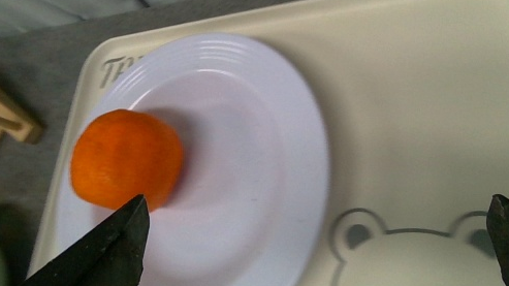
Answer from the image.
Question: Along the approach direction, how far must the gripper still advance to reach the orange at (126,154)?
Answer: It's 14.2 centimetres.

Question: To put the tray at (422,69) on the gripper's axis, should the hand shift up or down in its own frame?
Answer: In gripper coordinates, the vertical direction toward the tray at (422,69) is down.

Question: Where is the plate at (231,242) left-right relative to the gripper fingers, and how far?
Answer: From here, 3.8 centimetres left.

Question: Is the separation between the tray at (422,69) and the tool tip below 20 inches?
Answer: yep

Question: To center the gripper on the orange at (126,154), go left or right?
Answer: Left for the orange at (126,154).

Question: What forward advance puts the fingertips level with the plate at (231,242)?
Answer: Around 12.3 centimetres forward.

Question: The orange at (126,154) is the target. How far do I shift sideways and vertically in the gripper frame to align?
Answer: Move the gripper 10.5 centimetres left and 8.7 centimetres down.

